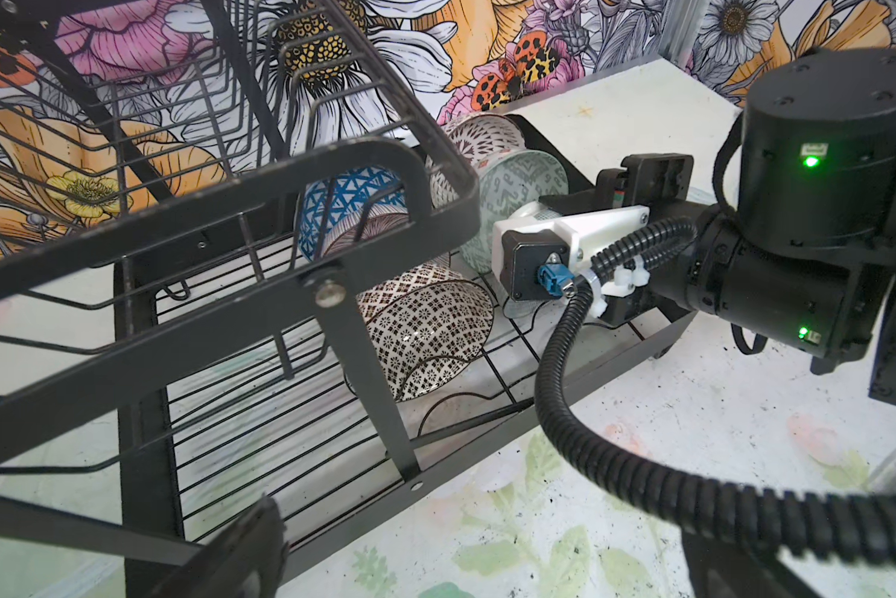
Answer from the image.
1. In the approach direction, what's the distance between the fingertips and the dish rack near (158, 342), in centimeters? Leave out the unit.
2.2
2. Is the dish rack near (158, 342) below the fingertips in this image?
no
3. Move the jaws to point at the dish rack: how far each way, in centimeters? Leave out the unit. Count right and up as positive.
(-7.8, +3.3)
